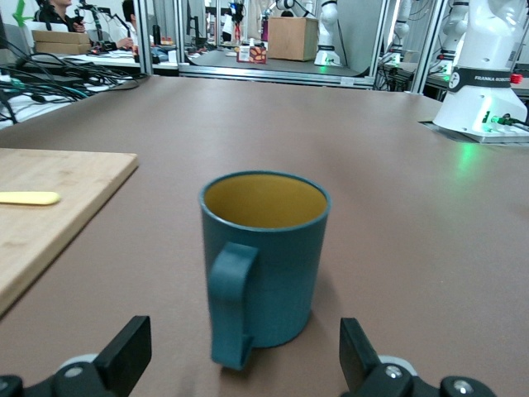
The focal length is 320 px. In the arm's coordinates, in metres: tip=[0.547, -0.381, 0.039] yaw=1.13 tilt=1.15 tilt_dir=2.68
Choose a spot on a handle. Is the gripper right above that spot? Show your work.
Handle: pixel (232, 341)
Spot straight below the gripper: (246, 323)
Gap right in the image ~ -0.008 m
Gap up in the image ~ -0.003 m
Image right, in the arm's axes = (cos(yaw), sin(yaw)) = (cos(1.13), sin(1.13)) = (0.427, 0.904)
Image up, in the arm's axes = (-sin(yaw), cos(yaw)) = (-0.904, 0.427)
Move = gap right * image right + gap up * image up = -0.008 * (0.427, 0.904) + (-0.003) * (-0.904, 0.427) = (-0.001, -0.009) m
Target = tip + move = (0.547, -0.381) + (-0.001, -0.009) = (0.546, -0.390) m
Length of the move = sqrt((-0.001)**2 + (-0.009)**2) = 0.009 m
Lined up (within 0.02 m)? 0.009 < 0.02, so yes
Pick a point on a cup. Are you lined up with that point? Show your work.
Cup: pixel (263, 217)
Spot straight below the gripper: (246, 323)
Gap right in the image ~ 0.007 m
Gap up in the image ~ 0.084 m
Image right, in the arm's axes = (cos(yaw), sin(yaw)) = (cos(1.13), sin(1.13)) = (0.427, 0.904)
Image up, in the arm's axes = (-sin(yaw), cos(yaw)) = (-0.904, 0.427)
Move = gap right * image right + gap up * image up = 0.007 * (0.427, 0.904) + 0.084 * (-0.904, 0.427) = (-0.073, 0.042) m
Target = tip + move = (0.547, -0.381) + (-0.073, 0.042) = (0.474, -0.339) m
Length of the move = sqrt((-0.073)**2 + 0.042**2) = 0.084 m
Lined up (within 0.02 m)? 0.084 >= 0.02, so no
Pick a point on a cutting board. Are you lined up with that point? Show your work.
Cutting board: pixel (35, 231)
Spot straight below the gripper: (246, 323)
Gap right in the image ~ -0.195 m
Gap up in the image ~ 0.123 m
Image right, in the arm's axes = (cos(yaw), sin(yaw)) = (cos(1.13), sin(1.13)) = (0.427, 0.904)
Image up, in the arm's axes = (-sin(yaw), cos(yaw)) = (-0.904, 0.427)
Move = gap right * image right + gap up * image up = -0.195 * (0.427, 0.904) + 0.123 * (-0.904, 0.427) = (-0.194, -0.124) m
Target = tip + move = (0.547, -0.381) + (-0.194, -0.124) = (0.353, -0.505) m
Length of the move = sqrt((-0.194)**2 + (-0.124)**2) = 0.230 m
Lined up (within 0.02 m)? 0.230 >= 0.02, so no
